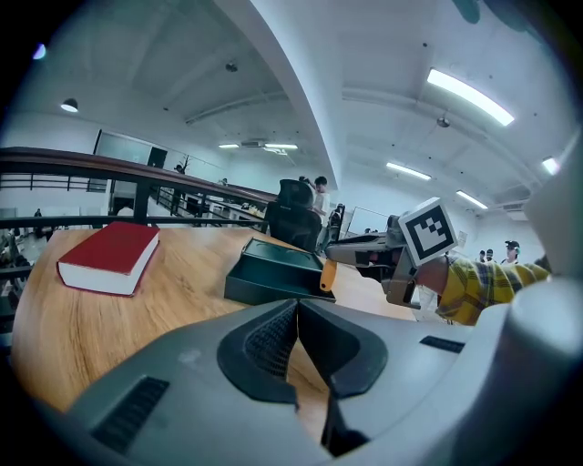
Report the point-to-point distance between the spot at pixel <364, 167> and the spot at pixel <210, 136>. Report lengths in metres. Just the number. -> 5.90
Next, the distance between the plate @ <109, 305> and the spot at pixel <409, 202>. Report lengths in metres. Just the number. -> Not visible
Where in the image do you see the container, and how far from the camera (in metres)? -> <269, 272>, 0.37 m
